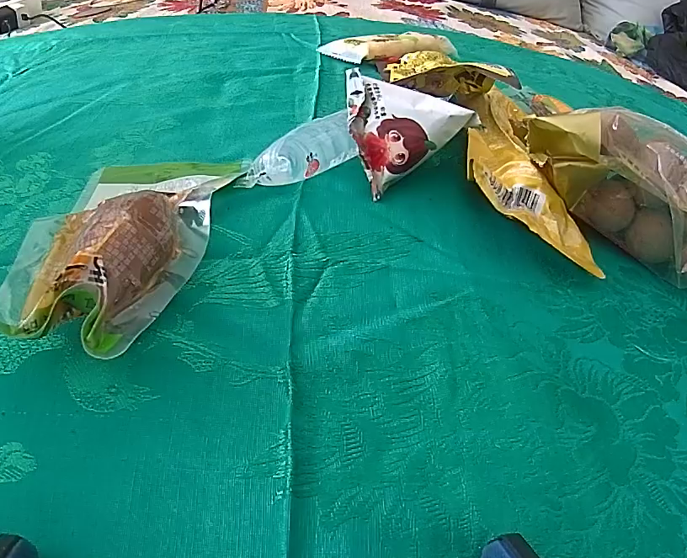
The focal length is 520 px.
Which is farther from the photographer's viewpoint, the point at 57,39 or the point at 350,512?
the point at 57,39

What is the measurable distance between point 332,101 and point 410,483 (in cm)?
22.6

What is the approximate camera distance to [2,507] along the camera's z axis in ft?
0.319

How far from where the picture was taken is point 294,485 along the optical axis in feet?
0.378

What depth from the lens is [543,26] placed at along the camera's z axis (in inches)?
40.51

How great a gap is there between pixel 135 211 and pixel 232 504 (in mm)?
91

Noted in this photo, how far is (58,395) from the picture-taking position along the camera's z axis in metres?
0.124

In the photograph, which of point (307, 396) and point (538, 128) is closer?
point (307, 396)

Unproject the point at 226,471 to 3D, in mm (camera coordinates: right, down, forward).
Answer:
(-27, 46, 115)

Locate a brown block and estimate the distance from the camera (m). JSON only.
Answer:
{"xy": [115, 251], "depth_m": 0.134}

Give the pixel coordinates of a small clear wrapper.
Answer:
(300, 154)

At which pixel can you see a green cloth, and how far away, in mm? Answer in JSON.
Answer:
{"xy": [250, 402], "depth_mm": 131}

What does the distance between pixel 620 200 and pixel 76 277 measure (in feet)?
0.662

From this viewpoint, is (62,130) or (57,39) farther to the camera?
(57,39)

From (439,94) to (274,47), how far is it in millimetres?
181

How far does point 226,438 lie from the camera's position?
0.123 metres

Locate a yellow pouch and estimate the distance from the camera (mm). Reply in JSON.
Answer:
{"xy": [524, 192], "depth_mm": 195}

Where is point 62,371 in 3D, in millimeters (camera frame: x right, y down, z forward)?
(-80, 24, 130)

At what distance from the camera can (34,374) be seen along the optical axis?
128 millimetres

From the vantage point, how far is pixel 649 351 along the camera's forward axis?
6.69 inches

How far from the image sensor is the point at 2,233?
17.6 centimetres
